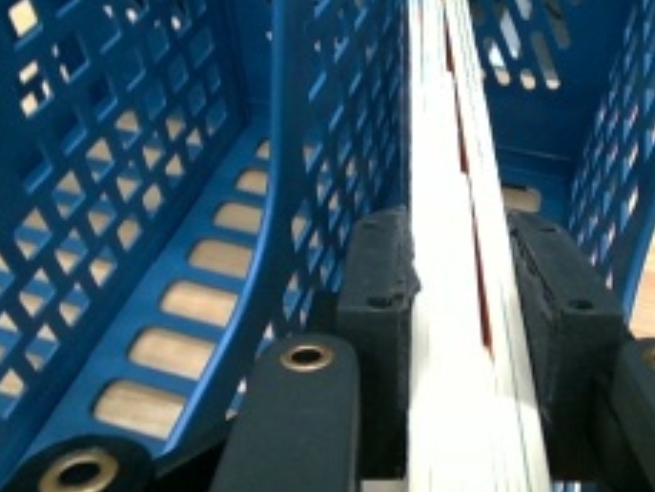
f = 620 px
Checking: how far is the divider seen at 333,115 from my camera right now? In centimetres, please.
Somewhere near 17.4 cm.

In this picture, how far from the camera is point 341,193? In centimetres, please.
Around 20.1 cm.

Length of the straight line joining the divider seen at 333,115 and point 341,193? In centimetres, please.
About 3.3 cm, straight-line.

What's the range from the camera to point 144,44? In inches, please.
Roughly 8.9 in.

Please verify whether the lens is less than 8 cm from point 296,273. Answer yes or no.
no

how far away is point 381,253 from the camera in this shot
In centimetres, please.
Roughly 9.2 cm from the viewpoint.

